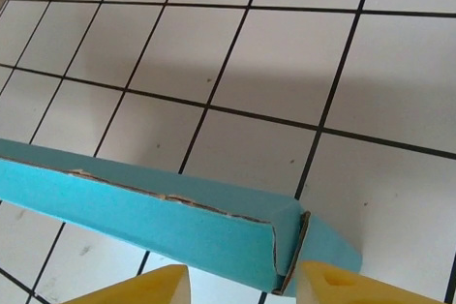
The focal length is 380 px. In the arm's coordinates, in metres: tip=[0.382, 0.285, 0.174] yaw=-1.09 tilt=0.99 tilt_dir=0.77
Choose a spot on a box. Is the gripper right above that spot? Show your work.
Box: pixel (147, 216)
Going straight down, the gripper lands at: (282, 293)
Gap right in the image ≈ -0.047 m
Gap up in the image ≈ 0.028 m
Image right, in the arm's axes = (cos(yaw), sin(yaw)) = (cos(-1.09), sin(-1.09)) = (0.462, -0.887)
Image up, in the arm's axes = (-sin(yaw), cos(yaw)) = (0.887, 0.462)
Move = gap right × image right + gap up × image up = -0.047 × (0.462, -0.887) + 0.028 × (0.887, 0.462) = (0.003, 0.055) m
New position = tip + move = (0.382, 0.285) + (0.003, 0.055) = (0.385, 0.340) m
Length of the move = √(0.003² + 0.055²) = 0.055 m
Lined up (within 0.02 m)? 0.055 ≥ 0.02, so no
